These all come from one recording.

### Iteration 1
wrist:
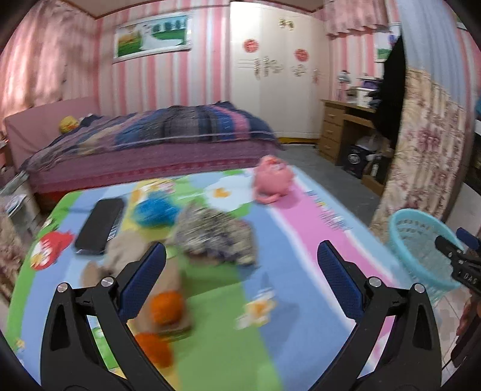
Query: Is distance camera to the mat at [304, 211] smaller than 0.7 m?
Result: yes

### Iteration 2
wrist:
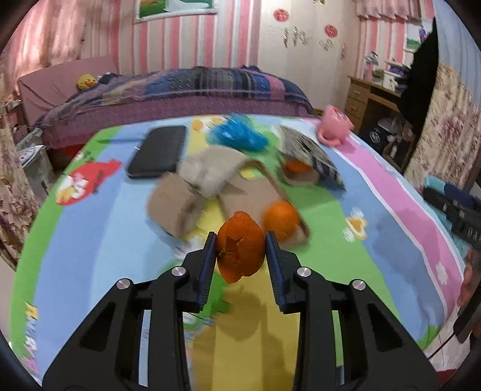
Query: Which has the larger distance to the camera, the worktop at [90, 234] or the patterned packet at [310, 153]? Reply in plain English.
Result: Between the worktop at [90, 234] and the patterned packet at [310, 153], the greater distance from the camera belongs to the patterned packet.

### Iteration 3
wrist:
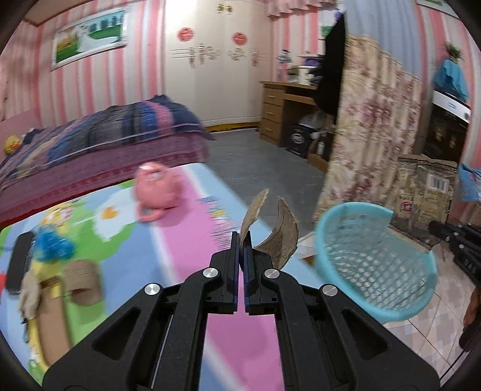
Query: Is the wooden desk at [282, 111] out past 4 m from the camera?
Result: no
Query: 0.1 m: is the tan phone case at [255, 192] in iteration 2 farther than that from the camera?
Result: yes

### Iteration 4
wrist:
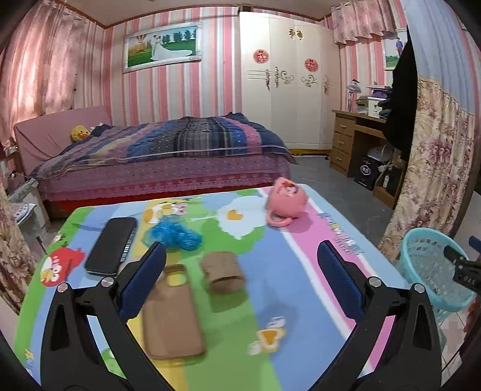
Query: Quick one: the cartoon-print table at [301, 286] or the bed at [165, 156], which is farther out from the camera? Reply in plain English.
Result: Of the bed at [165, 156] and the cartoon-print table at [301, 286], the more remote from the camera is the bed.
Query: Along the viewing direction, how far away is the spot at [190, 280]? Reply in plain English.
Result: The spot at [190, 280] has a depth from the camera of 0.25 m.
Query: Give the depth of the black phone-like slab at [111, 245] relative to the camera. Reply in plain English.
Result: The distance between the lens and the black phone-like slab at [111, 245] is 0.28 m.
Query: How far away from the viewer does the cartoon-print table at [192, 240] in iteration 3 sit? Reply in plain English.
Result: The cartoon-print table at [192, 240] in iteration 3 sits 0.26 m from the camera.
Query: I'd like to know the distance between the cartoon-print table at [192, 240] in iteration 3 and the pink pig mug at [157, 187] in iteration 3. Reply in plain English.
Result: A string stretched from the cartoon-print table at [192, 240] in iteration 3 to the pink pig mug at [157, 187] in iteration 3 would measure 0.10 m.
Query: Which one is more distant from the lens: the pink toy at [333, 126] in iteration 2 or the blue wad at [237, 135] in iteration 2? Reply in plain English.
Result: Of the pink toy at [333, 126] in iteration 2 and the blue wad at [237, 135] in iteration 2, the more distant from the viewpoint is the pink toy.
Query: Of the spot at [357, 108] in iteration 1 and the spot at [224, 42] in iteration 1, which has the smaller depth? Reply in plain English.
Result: Of the spot at [357, 108] in iteration 1 and the spot at [224, 42] in iteration 1, nearest the camera position is the spot at [357, 108] in iteration 1.
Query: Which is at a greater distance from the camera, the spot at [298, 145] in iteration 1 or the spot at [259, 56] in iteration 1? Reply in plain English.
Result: Of the spot at [298, 145] in iteration 1 and the spot at [259, 56] in iteration 1, the one farther from the camera is the spot at [298, 145] in iteration 1.
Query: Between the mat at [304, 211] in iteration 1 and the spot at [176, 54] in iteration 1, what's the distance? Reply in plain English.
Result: The spot at [176, 54] in iteration 1 lies at a distance from the mat at [304, 211] in iteration 1 of about 3.05 m.
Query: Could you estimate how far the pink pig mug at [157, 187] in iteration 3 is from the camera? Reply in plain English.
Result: Seen from the camera, the pink pig mug at [157, 187] in iteration 3 lies at a depth of 0.28 m.
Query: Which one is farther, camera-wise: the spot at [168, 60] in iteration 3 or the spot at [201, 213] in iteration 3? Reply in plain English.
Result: Looking at the spot at [168, 60] in iteration 3 and the spot at [201, 213] in iteration 3, the one further back is the spot at [168, 60] in iteration 3.
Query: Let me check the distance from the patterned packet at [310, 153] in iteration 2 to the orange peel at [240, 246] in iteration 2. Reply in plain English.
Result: Taking depth into account, the patterned packet at [310, 153] in iteration 2 and the orange peel at [240, 246] in iteration 2 are 0.17 m apart.
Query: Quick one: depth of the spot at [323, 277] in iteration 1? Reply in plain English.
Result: The distance from the camera to the spot at [323, 277] in iteration 1 is 0.22 m.
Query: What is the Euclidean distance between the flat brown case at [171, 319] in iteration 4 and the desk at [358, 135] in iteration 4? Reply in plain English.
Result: In the real scene, the flat brown case at [171, 319] in iteration 4 and the desk at [358, 135] in iteration 4 are separated by 2.16 m, point to point.
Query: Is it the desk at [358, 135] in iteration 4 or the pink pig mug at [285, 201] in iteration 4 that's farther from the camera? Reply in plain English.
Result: Comparing the desk at [358, 135] in iteration 4 with the pink pig mug at [285, 201] in iteration 4, the object at greater depth is the desk.
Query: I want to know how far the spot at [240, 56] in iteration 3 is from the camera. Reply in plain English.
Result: From the lens, the spot at [240, 56] in iteration 3 is about 2.09 m away.
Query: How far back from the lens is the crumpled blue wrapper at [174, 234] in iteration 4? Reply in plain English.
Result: The crumpled blue wrapper at [174, 234] in iteration 4 sits 0.29 m from the camera.
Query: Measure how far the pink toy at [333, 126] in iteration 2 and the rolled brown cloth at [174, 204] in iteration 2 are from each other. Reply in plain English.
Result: distance from the pink toy at [333, 126] in iteration 2 to the rolled brown cloth at [174, 204] in iteration 2 is roughly 0.35 m
